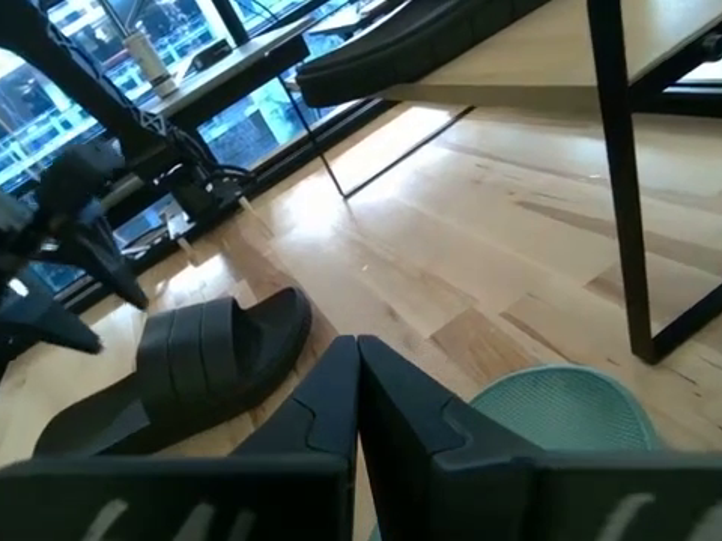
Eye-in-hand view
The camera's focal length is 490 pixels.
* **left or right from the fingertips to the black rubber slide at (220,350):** Left.
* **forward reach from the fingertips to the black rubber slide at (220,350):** 214 mm.
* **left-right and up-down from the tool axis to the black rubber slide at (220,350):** Left: 79 mm, down: 121 mm.
